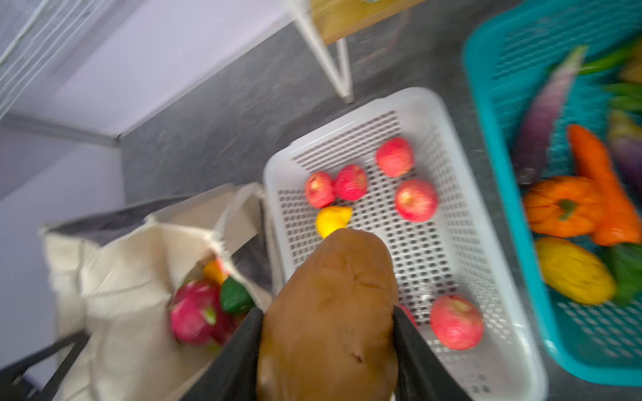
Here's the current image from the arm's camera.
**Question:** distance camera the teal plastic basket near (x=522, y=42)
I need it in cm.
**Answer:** 26.8 cm

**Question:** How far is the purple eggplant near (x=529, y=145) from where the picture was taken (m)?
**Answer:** 0.282 m

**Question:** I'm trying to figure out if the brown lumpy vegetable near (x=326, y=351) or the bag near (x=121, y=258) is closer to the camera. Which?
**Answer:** the brown lumpy vegetable

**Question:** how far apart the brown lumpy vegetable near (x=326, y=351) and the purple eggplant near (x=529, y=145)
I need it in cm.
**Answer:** 34.8 cm

